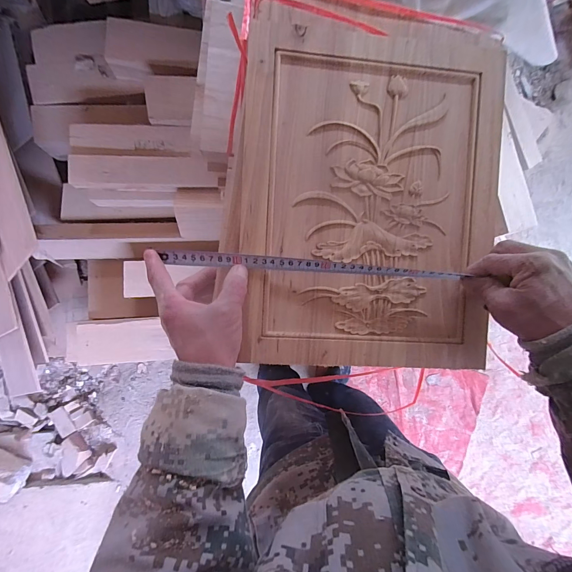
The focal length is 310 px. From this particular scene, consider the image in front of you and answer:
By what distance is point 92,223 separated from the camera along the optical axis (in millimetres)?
1030

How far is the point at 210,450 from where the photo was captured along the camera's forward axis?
0.867 feet

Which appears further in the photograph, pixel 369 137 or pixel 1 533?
pixel 1 533

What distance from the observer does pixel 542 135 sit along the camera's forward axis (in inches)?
53.44

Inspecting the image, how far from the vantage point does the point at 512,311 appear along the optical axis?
290 mm

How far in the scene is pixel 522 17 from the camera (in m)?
0.671

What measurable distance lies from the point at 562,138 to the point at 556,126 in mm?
67

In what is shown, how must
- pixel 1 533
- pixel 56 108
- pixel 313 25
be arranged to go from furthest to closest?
pixel 1 533, pixel 56 108, pixel 313 25

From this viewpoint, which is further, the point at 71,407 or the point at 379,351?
the point at 71,407

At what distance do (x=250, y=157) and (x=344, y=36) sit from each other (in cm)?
17.7

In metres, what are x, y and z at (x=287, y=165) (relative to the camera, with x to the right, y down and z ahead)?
(0.002, -0.138, 0.365)

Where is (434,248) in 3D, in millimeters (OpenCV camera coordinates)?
(180, -45, 378)

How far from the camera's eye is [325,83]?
1.208 feet

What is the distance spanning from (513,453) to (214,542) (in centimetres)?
160.5

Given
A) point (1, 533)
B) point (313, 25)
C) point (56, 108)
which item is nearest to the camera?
point (313, 25)

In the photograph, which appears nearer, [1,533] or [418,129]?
[418,129]

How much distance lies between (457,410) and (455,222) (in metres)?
1.260

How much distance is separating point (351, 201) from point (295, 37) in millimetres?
192

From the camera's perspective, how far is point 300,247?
0.366 metres

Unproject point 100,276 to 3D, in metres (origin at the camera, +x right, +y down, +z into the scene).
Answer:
(-0.603, -0.027, 1.023)

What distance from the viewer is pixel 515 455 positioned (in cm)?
132.3

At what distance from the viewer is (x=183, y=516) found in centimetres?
24.5

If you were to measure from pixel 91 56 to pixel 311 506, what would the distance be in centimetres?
137.3
